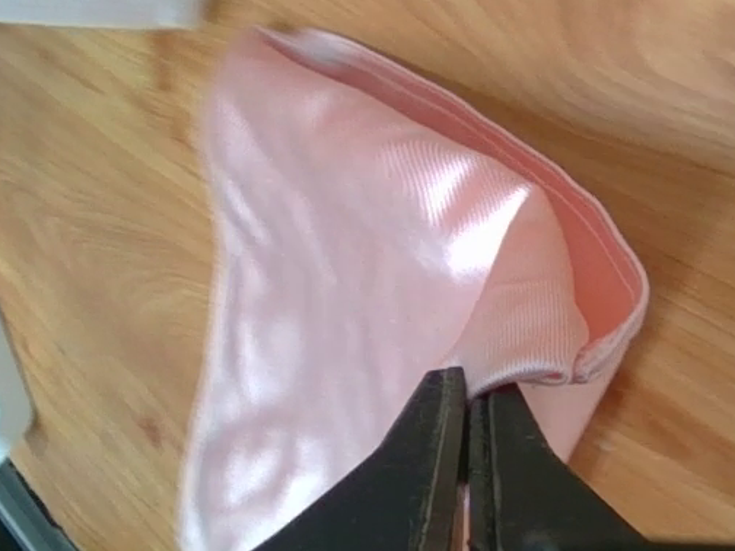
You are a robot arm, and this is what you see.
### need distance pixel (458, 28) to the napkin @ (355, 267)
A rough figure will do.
Best guess: 0.08 meters.

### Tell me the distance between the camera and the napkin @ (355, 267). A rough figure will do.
Approximately 0.30 meters.

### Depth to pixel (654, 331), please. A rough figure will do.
The camera is 0.23 meters from pixel (654, 331).

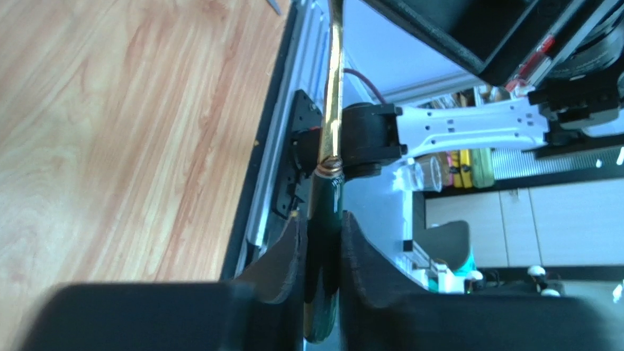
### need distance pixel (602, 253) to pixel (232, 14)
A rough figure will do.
Best guess: 4.21 meters.

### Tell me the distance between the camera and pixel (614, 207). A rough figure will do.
Approximately 3.38 meters.

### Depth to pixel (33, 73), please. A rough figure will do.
The camera is 0.24 meters from pixel (33, 73).

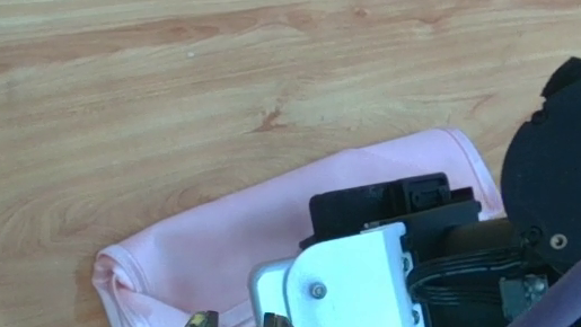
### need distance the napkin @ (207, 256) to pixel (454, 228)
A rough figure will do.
Best guess: 0.14 meters.

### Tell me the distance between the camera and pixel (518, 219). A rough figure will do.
Approximately 0.20 meters.

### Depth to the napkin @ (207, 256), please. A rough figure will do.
The camera is 0.38 meters from the napkin @ (207, 256).

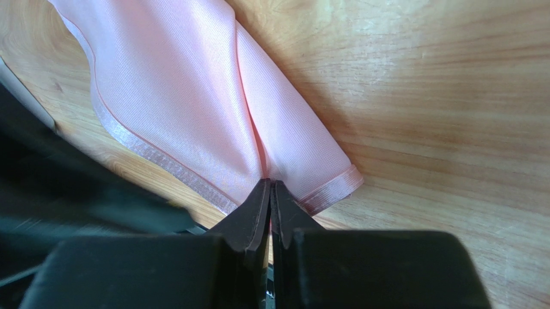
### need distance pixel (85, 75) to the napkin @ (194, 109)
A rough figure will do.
Best guess: 0.19 meters.

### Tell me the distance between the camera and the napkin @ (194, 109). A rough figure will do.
Approximately 0.15 meters.

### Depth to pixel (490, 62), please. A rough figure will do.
The camera is 0.07 meters from pixel (490, 62).

